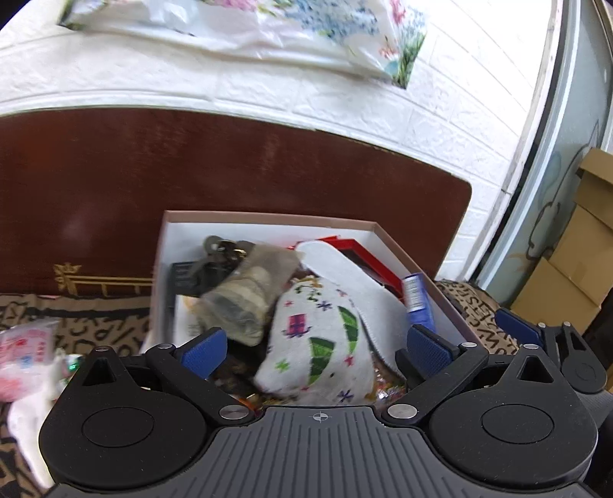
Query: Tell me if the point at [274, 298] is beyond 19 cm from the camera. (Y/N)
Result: Y
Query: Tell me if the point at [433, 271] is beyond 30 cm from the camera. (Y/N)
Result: Y
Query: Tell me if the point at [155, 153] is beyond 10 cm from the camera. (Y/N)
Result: Y
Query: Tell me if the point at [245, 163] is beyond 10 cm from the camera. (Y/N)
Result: Y
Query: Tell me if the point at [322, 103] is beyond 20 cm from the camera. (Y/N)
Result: Y
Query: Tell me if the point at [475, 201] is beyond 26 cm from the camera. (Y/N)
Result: Y
